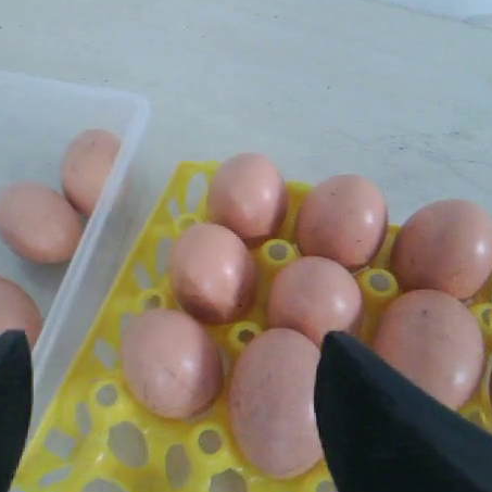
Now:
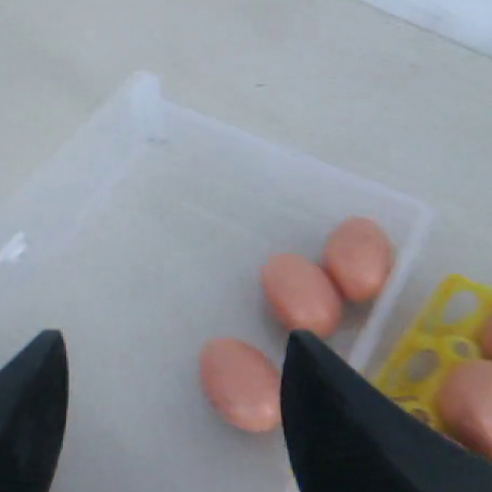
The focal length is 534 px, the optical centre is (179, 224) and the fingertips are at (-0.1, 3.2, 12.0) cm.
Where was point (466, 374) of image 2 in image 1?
[181, 244]
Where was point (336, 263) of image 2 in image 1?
[67, 181]
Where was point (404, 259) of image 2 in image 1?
[122, 155]
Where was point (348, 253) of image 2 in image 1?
[74, 167]
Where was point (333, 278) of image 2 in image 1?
[68, 196]
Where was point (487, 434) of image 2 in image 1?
[209, 296]
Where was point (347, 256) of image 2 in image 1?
[74, 170]
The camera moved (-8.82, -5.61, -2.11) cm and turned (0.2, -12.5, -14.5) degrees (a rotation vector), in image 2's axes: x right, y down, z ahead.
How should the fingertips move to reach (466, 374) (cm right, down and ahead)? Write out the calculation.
Same point in image 1: (181, 244)
Lens distortion: small
With the camera's turn undone = (181, 244) rotated by (-0.2, 12.5, 14.5) degrees = (293, 261)
Disparity in x = 293 - 466 = -173 px
Pixels from centre = 293 - 179 = 114 px
Depth = (focal length * move right - pixels from centre * move ahead) / disparity = (534 * (-8.82) - 114 * (-2.11)) / (-173) = (-4709.88 - (-240.54)) / (-173) = -4469.34 / (-173) = 25.8 cm
Right of the camera ≈ 13.7 cm
Down from the camera ≈ 7.1 cm
From the fingertips = (right, down, depth) - fingertips = (13.7, 7.1, 25.8) - (-0.1, 3.2, 12.0) = (13.8, 3.9, 13.8) cm
Between the fingers? no
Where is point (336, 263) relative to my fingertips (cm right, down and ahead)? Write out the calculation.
Same point in image 1: (67, 181)
Lens distortion: small
With the camera's turn undone = (67, 181) rotated by (-0.2, 12.5, 14.5) degrees = (198, 172)
Disparity in x = 198 - 336 = -138 px
Pixels from centre = 198 - 179 = 19 px
Depth = (focal length * move right - pixels from centre * move ahead) / disparity = (534 * (-8.82) - 19 * (-2.11)) / (-138) = (-4709.88 - (-40.09)) / (-138) = -4669.79 / (-138) = 33.8 cm
Right of the camera = (x - centre x) * depth / focal length = (336 - 179) * 33.8 / 534 = 9.9 cm
Down from the camera = (y - centre y) * depth / focal length = (263 - 224) * 33.8 / 534 = 2.5 cm
From the fingertips = (right, down, depth) - fingertips = (9.9, 2.5, 33.8) - (-0.1, 3.2, 12.0) = (10.0, -0.7, 21.8) cm
Between the fingers? no
